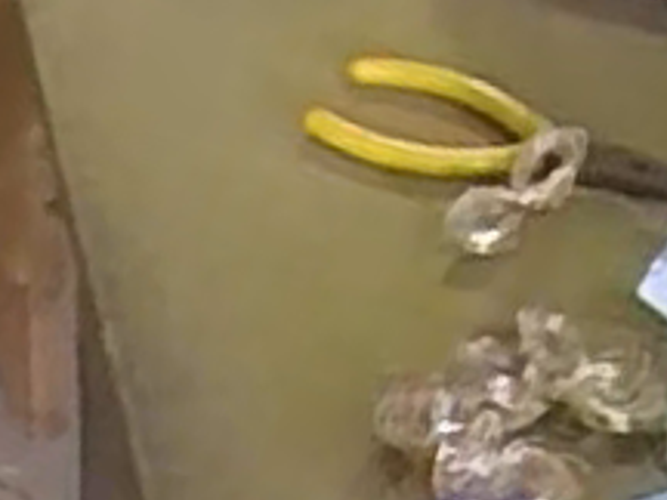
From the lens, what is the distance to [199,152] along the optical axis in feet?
1.84

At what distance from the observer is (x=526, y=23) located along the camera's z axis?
0.62m

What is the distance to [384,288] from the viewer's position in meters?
0.51

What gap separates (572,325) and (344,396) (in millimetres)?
64

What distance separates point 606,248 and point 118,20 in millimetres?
186

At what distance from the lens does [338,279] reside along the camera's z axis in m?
0.51

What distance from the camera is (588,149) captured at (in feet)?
1.80

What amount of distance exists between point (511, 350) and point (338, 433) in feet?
0.16

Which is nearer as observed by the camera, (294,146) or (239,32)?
(294,146)

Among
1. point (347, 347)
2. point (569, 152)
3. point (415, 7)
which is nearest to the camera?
point (347, 347)

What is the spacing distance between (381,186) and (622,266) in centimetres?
7.8

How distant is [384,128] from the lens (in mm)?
568

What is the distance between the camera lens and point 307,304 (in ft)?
1.66

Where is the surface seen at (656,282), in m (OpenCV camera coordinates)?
(0.084, 0.008, 0.491)

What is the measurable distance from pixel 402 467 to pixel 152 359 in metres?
0.07

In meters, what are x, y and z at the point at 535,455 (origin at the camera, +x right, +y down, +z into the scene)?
(0.047, 0.048, 0.438)

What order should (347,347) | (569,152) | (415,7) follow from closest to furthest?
(347,347) → (569,152) → (415,7)

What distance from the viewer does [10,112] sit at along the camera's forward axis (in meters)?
1.41

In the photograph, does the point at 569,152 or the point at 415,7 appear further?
the point at 415,7

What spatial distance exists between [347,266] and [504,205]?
0.05 m

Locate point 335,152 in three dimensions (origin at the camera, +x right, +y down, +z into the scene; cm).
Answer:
(0.0, -2.8, 55.9)

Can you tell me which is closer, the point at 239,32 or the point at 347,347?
the point at 347,347

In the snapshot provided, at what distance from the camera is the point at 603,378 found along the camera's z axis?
0.47m
